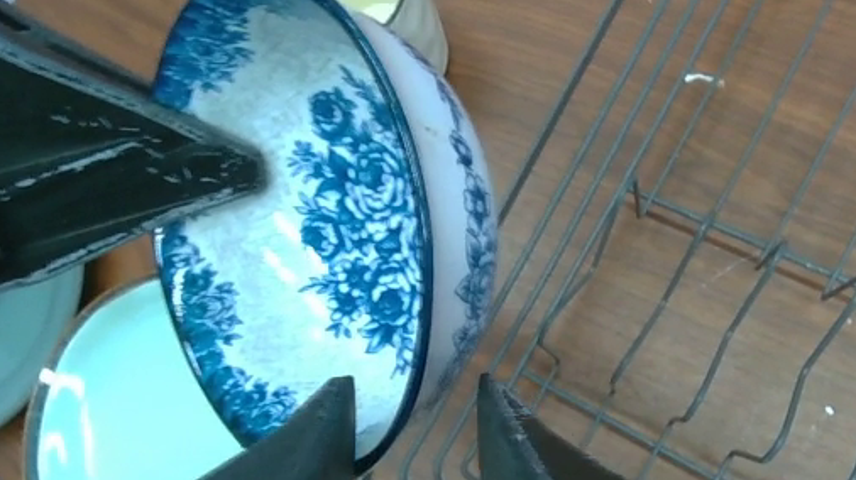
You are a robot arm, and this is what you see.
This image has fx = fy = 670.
Which side of centre would the dish rack located at (723, 284) appear on in a copy of this photo wrongly mirrored left-to-right once, right or left?
Options: right | left
=> left
A vertical line starts at the photo's centre and slides sideways. To reach a side edge without ever crossing the dish rack located at (723, 284), which way should it slide, right or left?
Options: left | right
=> left
